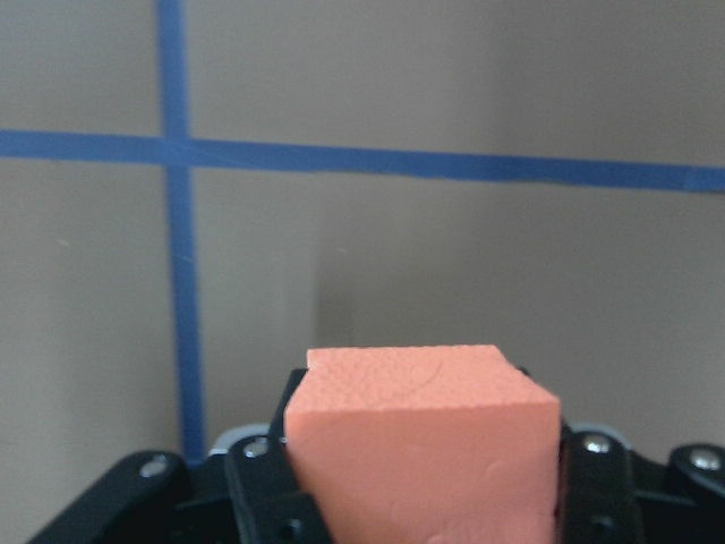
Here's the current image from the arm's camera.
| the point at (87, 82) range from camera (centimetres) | 19 |
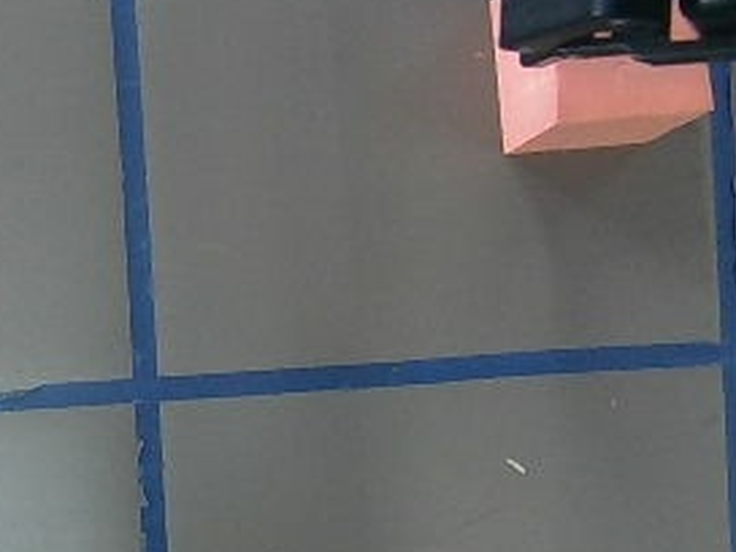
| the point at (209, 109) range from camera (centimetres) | 51 |
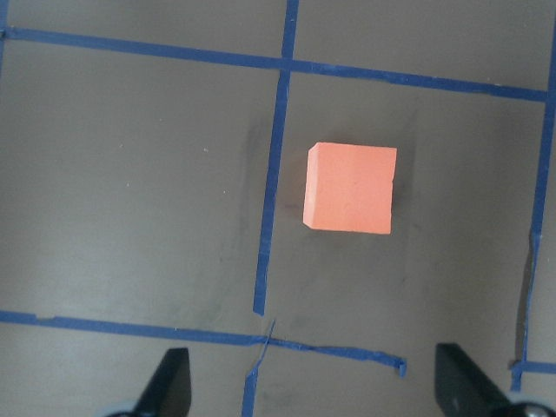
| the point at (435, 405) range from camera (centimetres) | 36 |
